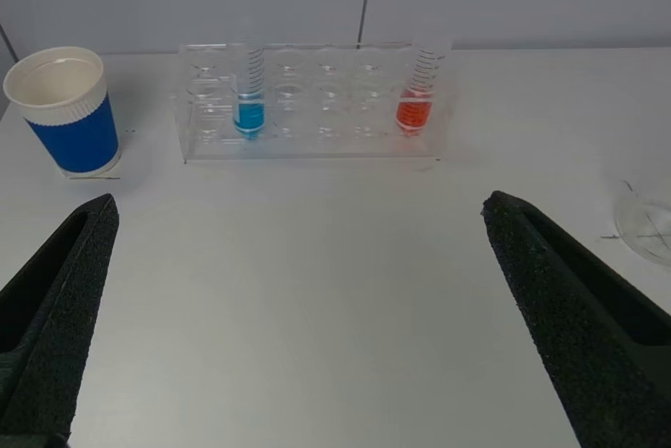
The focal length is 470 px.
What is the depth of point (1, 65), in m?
0.582
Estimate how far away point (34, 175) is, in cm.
45.3
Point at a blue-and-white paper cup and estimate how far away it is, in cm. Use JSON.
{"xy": [55, 87], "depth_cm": 40.9}
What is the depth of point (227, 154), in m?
0.457
